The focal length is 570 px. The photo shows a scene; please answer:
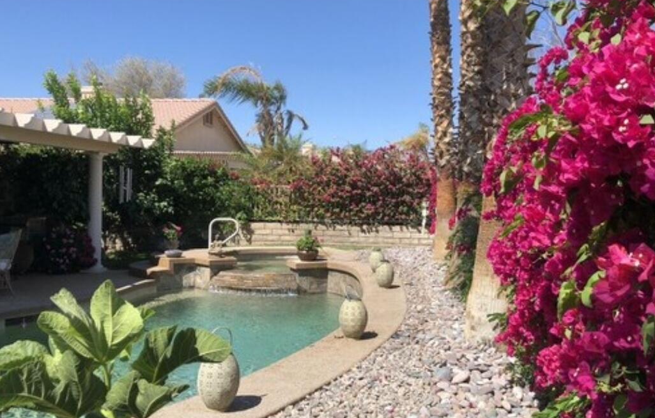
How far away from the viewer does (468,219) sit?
28.4 ft

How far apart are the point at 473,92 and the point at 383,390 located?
3.86m

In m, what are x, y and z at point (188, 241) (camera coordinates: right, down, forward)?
(-4.16, 0.97, 17.16)

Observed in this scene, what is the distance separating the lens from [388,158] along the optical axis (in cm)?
1861

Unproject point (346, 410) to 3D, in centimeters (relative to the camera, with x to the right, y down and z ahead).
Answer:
(13, 143, 407)

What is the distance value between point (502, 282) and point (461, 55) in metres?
4.06

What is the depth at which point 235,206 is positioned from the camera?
59.5ft

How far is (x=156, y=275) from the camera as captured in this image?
472 inches

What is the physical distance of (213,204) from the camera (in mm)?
17665

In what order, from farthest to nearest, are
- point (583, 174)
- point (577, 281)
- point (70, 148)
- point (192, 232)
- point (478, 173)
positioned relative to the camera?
point (192, 232) → point (70, 148) → point (478, 173) → point (577, 281) → point (583, 174)

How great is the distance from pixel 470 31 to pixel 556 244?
5.11 metres

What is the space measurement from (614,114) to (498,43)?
469 cm

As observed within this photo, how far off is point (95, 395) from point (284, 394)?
7.05 ft

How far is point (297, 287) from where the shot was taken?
12.3 metres

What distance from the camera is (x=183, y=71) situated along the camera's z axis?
157 feet

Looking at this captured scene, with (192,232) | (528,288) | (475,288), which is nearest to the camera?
(528,288)

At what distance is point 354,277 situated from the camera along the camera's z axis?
38.2ft

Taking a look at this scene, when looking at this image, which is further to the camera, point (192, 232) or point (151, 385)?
point (192, 232)

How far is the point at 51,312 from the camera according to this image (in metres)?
2.45

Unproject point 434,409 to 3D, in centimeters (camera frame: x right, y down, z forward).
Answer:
(75, 141, 402)

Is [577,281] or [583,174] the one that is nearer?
[583,174]

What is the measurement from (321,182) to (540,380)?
15.5 metres

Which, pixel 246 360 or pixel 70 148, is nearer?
pixel 246 360
